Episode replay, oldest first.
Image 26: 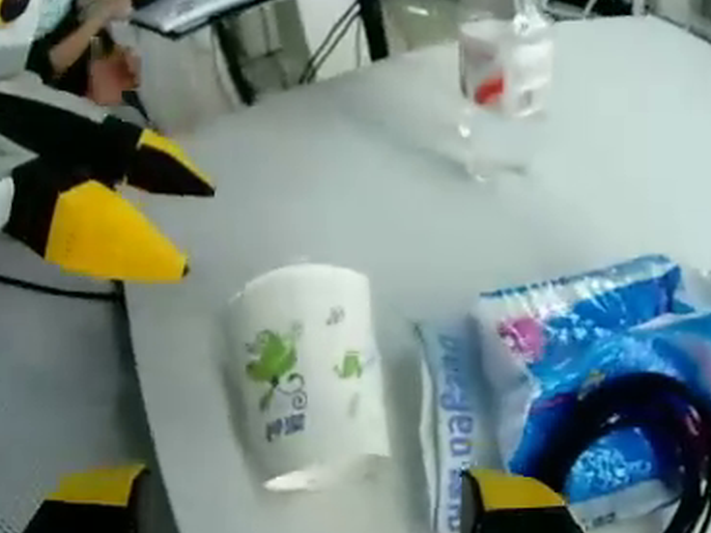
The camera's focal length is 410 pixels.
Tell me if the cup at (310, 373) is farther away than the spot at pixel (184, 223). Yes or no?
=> no
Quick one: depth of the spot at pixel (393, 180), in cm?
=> 30.7
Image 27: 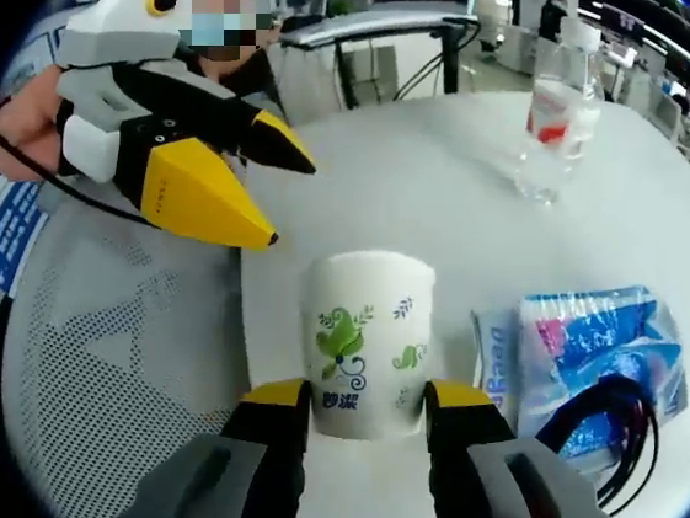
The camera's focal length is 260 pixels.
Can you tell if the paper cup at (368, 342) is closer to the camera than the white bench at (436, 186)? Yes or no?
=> yes
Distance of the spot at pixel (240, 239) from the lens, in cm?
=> 7.7
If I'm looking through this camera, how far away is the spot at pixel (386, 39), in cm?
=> 119.2
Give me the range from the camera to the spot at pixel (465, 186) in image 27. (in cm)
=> 22.2
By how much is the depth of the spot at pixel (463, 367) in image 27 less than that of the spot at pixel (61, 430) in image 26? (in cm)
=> 4.9
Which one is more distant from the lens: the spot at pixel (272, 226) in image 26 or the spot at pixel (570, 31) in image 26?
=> spot at pixel (570, 31) in image 26
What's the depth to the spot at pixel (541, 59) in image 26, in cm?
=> 21.4
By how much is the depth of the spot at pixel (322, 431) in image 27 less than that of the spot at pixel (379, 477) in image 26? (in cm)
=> 7.8
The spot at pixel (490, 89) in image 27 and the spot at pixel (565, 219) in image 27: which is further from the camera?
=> spot at pixel (490, 89) in image 27
